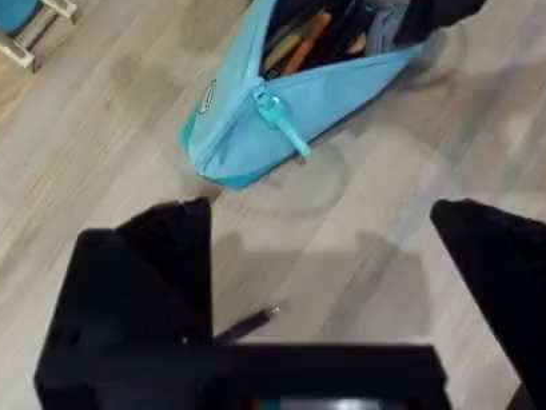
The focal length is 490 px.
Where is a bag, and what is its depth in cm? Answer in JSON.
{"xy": [259, 118], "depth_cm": 38.6}
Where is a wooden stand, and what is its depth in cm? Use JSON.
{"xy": [16, 50], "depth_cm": 48.2}
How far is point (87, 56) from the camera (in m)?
0.50
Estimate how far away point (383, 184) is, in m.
0.43
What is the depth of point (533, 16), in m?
0.45
